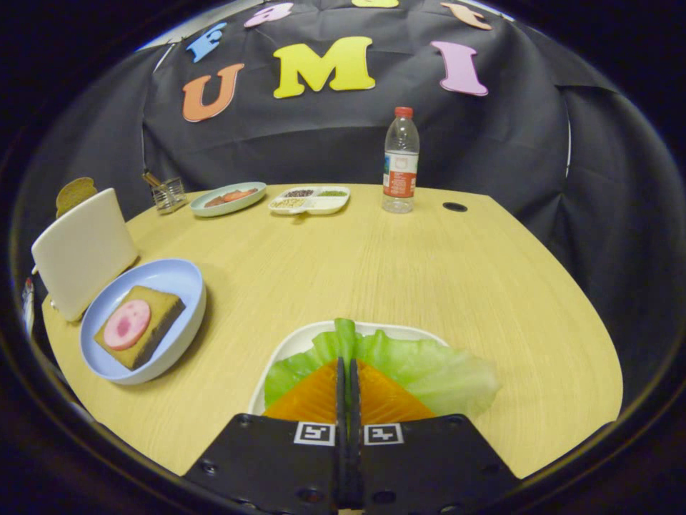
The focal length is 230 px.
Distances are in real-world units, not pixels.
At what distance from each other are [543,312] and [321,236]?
0.344m

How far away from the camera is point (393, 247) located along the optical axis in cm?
32.3

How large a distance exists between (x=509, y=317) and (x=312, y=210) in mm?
388

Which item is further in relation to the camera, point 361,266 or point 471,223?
point 471,223

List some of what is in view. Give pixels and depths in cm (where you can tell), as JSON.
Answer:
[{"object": "white tray", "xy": [294, 343], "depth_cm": 17.9}, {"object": "clear bottle", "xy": [400, 162]}, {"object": "light woodgrain table", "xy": [394, 272], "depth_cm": 27.1}, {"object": "brown slice", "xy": [75, 193]}, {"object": "pale green ruffled lettuce leaf", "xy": [422, 364], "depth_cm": 14.0}, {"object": "light blue round plate", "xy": [179, 275], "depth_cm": 25.7}]

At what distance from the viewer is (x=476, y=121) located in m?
0.529

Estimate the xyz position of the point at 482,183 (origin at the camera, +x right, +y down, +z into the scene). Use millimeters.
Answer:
(483, -303, 658)

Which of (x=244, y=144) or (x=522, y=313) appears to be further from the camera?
(x=244, y=144)

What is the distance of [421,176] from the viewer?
702mm

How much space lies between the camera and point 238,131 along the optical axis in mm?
683

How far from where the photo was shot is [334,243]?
348 millimetres

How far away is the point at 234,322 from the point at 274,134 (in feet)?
2.495

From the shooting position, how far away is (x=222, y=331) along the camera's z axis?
200mm

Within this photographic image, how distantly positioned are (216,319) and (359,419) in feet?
0.672

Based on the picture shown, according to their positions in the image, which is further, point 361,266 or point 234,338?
point 361,266

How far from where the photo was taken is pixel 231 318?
0.711 feet

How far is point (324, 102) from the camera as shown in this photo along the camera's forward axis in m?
0.598

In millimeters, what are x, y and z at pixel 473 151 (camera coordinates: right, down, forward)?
(431, -416, 602)
